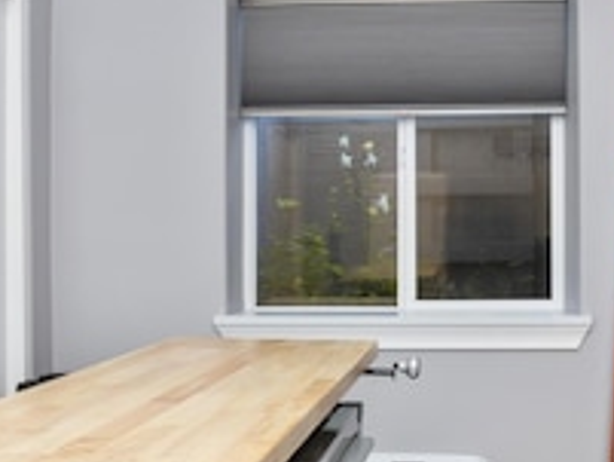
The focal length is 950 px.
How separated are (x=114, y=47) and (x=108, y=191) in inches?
18.2

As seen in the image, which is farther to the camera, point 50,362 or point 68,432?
point 50,362

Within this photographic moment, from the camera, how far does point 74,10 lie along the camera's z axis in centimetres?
318

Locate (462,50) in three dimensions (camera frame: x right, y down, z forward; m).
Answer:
(0.51, -0.59, 3.03)

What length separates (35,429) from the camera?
122cm

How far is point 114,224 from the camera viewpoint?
3.17 m

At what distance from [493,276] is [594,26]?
0.90 m

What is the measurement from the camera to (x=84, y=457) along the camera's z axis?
3.54ft

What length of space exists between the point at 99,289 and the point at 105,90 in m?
0.64

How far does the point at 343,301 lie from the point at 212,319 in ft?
1.45

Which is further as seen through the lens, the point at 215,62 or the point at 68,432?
the point at 215,62

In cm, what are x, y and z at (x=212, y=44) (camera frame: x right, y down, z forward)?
(-29, -60, 309)

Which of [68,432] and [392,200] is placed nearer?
[68,432]

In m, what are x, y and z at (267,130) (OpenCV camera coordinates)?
(-0.12, -0.35, 3.29)

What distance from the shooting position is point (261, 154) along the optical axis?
10.8 feet

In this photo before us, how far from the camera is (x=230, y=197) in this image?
10.4 ft

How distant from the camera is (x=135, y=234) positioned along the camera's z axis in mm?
3157

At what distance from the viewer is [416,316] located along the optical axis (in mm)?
3088

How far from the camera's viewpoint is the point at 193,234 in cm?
311

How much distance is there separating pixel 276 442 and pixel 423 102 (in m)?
2.07

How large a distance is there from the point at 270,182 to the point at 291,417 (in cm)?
210
